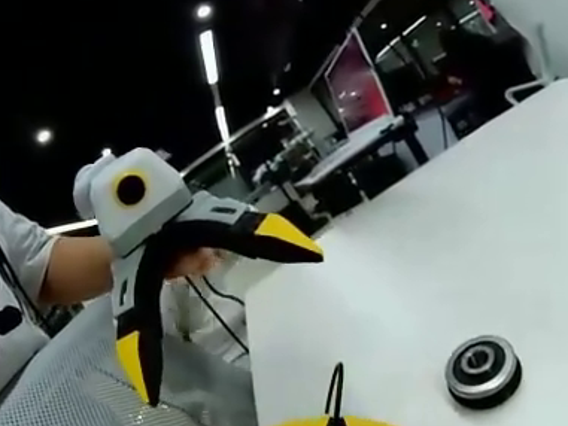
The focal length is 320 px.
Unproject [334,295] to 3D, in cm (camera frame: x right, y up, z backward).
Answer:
(5.8, -9.6, -35.5)

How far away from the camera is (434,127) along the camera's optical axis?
1580mm

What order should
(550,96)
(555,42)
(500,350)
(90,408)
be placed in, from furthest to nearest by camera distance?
(555,42), (550,96), (90,408), (500,350)

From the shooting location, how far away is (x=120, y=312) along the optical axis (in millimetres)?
189

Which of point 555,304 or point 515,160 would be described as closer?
point 555,304

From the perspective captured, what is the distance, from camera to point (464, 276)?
0.758ft

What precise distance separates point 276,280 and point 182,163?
4.392 m

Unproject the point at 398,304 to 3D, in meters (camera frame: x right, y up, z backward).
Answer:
(0.102, -0.081, -0.259)

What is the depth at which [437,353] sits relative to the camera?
178 millimetres

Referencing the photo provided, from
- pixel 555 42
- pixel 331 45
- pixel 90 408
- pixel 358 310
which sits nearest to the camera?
pixel 90 408

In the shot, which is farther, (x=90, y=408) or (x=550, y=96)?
(x=550, y=96)

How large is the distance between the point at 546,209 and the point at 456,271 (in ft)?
0.380

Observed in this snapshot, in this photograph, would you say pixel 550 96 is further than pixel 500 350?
Yes

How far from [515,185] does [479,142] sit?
301 mm

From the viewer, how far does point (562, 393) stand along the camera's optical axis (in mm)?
89

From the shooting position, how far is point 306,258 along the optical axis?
190mm

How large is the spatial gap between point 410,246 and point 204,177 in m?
4.527

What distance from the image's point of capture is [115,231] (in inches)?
8.55

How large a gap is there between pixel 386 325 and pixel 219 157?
460.1 cm

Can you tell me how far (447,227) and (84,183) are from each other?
371mm

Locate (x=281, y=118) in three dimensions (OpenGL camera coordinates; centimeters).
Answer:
(-7.7, 139.9, -452.7)

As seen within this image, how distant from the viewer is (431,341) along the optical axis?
19.2 centimetres

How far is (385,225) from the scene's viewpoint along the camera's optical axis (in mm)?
454
